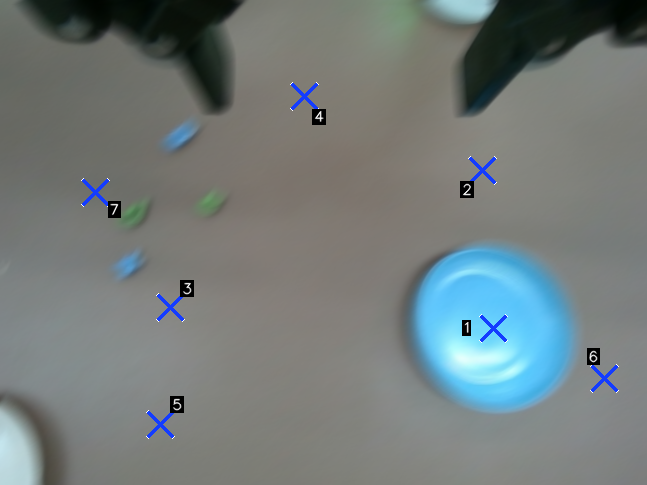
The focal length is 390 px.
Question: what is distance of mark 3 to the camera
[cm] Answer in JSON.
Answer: {"answer_cm": 50.3}

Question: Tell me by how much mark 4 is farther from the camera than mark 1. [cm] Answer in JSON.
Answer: {"answer_cm": 8.7}

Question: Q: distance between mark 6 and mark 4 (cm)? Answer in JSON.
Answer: {"answer_cm": 55.6}

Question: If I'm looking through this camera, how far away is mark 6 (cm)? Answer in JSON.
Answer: {"answer_cm": 49.3}

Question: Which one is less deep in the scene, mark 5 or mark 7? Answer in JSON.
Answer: {"answer": "mark 5"}

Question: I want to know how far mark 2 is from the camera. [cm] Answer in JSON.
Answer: {"answer_cm": 56.4}

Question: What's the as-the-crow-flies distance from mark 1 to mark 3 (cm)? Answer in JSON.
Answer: {"answer_cm": 41.7}

